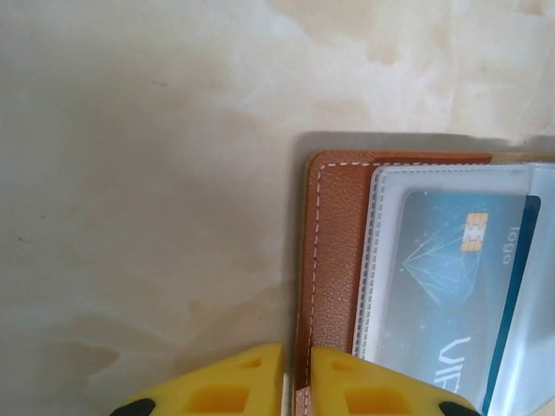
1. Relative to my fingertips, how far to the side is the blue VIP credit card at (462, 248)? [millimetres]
Right by 45 millimetres
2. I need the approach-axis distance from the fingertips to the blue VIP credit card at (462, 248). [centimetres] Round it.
2 centimetres
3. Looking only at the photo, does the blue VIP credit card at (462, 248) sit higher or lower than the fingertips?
Higher
